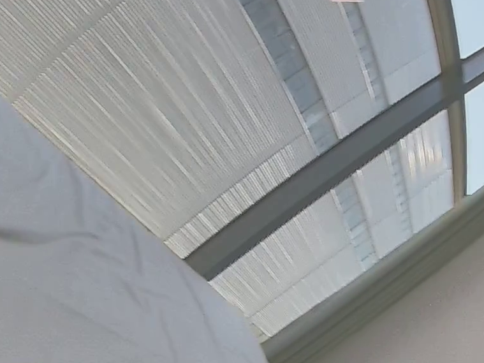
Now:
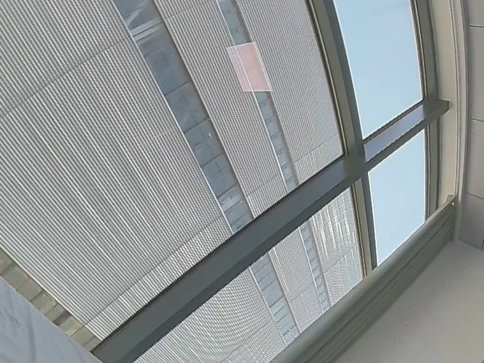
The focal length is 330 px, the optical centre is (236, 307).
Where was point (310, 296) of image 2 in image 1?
[392, 223]
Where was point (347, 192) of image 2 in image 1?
[442, 115]
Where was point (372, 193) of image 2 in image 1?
[467, 117]
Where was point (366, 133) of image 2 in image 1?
[465, 52]
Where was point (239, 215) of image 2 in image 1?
[323, 132]
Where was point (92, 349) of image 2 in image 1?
[183, 259]
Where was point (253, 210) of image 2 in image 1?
[338, 128]
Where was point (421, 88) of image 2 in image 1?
out of view
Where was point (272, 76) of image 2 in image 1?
out of view
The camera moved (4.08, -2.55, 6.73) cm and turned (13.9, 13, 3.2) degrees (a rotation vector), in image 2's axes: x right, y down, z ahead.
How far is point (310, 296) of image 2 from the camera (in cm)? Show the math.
Same point in image 1: (392, 223)
Lens distortion: too large to triangulate
Depth ≈ 195.8 cm
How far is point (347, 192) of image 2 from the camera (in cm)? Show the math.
Same point in image 1: (442, 115)
Lens distortion: too large to triangulate
Depth ≈ 175.8 cm
